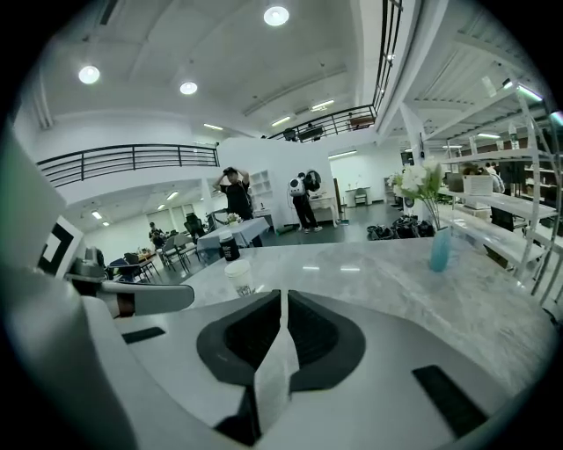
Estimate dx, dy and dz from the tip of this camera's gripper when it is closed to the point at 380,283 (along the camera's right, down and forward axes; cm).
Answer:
(25.9, 9.6, 18.3)

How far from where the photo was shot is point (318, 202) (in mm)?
3193

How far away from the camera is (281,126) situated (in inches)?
223.16

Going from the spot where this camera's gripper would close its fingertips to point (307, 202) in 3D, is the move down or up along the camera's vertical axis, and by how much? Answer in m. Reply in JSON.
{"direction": "up", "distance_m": 0.634}

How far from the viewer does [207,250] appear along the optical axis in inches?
61.51

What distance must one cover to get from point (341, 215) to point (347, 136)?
2.796 m

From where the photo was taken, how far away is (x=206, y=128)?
14.517ft

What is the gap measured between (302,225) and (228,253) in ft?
9.158

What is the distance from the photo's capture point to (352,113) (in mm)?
3579

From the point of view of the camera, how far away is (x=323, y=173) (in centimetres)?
334.4

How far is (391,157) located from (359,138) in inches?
60.42

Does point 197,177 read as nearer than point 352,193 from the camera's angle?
Yes

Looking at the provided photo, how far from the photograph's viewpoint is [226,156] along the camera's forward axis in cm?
422.7

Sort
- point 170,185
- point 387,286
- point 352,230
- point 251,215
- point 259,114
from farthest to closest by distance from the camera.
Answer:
point 259,114 → point 170,185 → point 352,230 → point 251,215 → point 387,286

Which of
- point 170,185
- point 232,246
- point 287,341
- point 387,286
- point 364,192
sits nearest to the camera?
point 287,341

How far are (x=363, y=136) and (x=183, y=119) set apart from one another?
6.557 metres

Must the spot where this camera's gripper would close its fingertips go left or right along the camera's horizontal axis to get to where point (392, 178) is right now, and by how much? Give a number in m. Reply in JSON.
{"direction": "right", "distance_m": 0.328}

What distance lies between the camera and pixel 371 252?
1.441 feet

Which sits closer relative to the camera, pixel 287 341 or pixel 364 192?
pixel 287 341

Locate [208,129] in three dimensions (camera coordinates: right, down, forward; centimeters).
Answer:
(-329.8, -419.6, 449.8)

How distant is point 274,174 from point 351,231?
2657 mm

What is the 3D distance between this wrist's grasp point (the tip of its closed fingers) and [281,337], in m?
0.206

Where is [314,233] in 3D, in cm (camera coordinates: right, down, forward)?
(70.8, 15.5, 310.2)

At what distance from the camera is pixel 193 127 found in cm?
390.3

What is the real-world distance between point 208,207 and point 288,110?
5.870 m

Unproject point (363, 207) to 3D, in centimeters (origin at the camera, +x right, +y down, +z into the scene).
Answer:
(297.3, -71.6, 454.5)

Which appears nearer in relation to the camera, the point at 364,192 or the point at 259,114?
the point at 364,192
